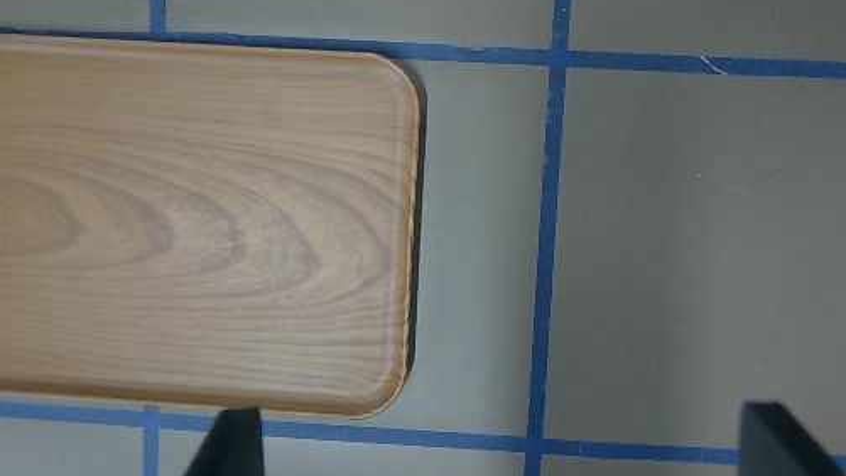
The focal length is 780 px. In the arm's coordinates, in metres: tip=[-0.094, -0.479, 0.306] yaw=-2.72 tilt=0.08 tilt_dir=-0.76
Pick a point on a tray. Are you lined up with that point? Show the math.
Tray: at (154, 221)
Where the gripper would land: (476, 217)
Gap right in the picture ~ -0.200 m
Gap up in the picture ~ 0.000 m
Picture right, in the arm's axes = (cos(yaw), sin(yaw)) = (cos(-2.72), sin(-2.72)) = (-0.912, -0.409)
Picture up, in the arm's axes = (-sin(yaw), cos(yaw)) = (0.409, -0.912)
Move = gap right * picture right + gap up * picture up = -0.200 * (-0.912, -0.409) + 0.000 * (0.409, -0.912) = (0.182, 0.082) m
Goal = tip + move = (-0.094, -0.479) + (0.182, 0.082) = (0.088, -0.397) m
Distance to move = sqrt(0.182**2 + 0.082**2) = 0.200 m
Lined up (within 0.02 m)? 0.200 >= 0.02, so no
